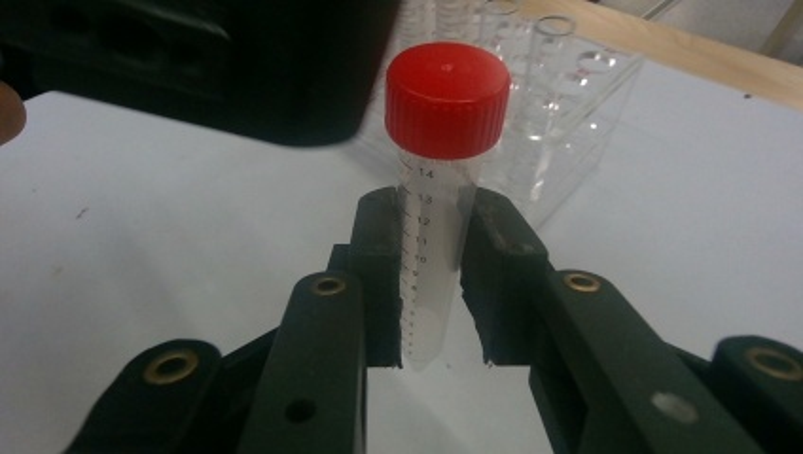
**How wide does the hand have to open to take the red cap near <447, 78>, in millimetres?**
17 millimetres

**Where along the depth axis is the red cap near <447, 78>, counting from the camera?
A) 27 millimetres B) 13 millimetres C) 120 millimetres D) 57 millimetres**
D) 57 millimetres

